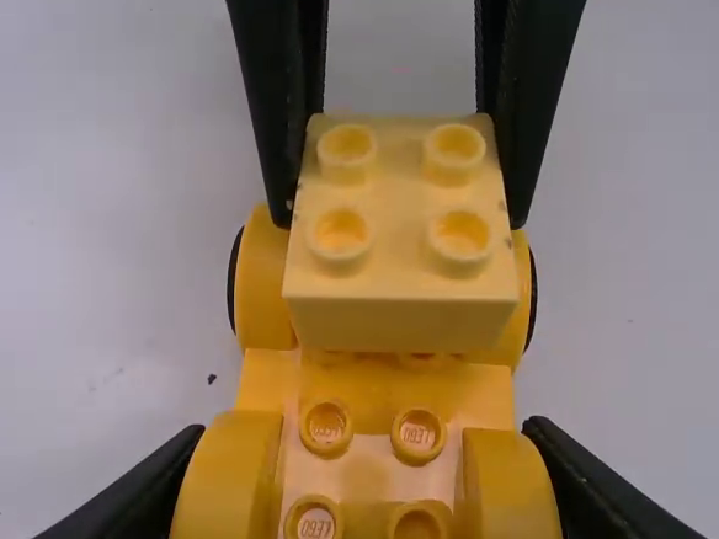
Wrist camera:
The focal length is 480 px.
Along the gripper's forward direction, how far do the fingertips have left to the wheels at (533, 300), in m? 0.013 m.
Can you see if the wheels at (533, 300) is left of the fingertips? No.
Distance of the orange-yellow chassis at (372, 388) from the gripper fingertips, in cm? 1.6 cm.
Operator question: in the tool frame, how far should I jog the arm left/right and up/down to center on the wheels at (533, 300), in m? Right by 0.033 m and up by 0.026 m.
